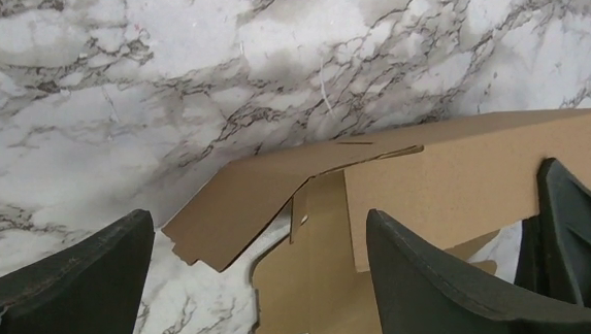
Operator: what depth is the spot at column 298, row 320 at
[centimeters]
Robot: About 30.8 cm
Operator: Guess how far the spot at column 492, row 57 is from the lens. [centimeters]
Robot: About 38.6 cm
Operator: What distance is the spot at column 51, row 128 from the camera at (centimeters)?
Robot: About 18.5 cm
Operator: What's the camera depth reading for the spot at column 370, row 246 (centimeters)?
Robot: About 14.5 cm
Operator: How far off is the spot at column 332, row 189 from whoever took this picture (centimeters)?
Robot: About 29.8 cm
Operator: What's the camera's distance to the spot at column 80, row 253 (centimeters)?
Robot: About 10.2 cm
Operator: Along the viewing direction, how far away is the spot at column 238, row 78 (centimeters)?
Robot: About 23.7 cm
